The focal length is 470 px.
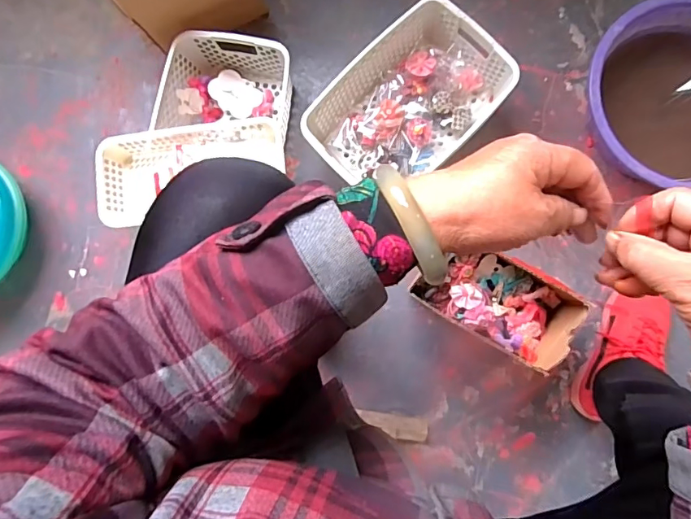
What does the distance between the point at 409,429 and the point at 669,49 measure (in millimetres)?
734

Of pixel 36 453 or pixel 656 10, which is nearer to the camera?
pixel 36 453

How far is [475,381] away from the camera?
74.6cm

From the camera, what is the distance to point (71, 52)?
867 mm

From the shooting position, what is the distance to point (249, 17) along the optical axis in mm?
780

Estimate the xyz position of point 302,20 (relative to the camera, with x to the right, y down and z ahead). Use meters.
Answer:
(-0.073, -0.420, 0.802)

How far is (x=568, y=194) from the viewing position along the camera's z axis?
280 mm

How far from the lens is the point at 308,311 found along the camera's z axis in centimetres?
25.2

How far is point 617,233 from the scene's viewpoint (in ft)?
0.90

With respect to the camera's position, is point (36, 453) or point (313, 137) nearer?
point (36, 453)

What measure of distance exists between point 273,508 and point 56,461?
97mm

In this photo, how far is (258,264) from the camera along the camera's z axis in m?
0.25

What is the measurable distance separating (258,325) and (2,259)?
71.3cm

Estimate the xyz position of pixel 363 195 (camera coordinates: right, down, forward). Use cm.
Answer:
(1.1, -3.5, 25.1)

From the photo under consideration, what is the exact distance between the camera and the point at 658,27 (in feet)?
2.24

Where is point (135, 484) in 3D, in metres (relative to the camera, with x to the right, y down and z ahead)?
(-0.097, 0.104, 0.230)

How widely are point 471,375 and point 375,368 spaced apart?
152 millimetres

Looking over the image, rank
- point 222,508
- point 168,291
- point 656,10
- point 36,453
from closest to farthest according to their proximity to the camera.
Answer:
1. point 36,453
2. point 222,508
3. point 168,291
4. point 656,10

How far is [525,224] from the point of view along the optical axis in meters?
0.24

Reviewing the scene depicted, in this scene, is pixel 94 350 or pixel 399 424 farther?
pixel 399 424

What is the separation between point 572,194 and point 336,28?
0.65 meters

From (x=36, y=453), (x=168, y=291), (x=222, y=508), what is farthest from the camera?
(x=168, y=291)

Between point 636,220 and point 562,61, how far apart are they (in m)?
0.61
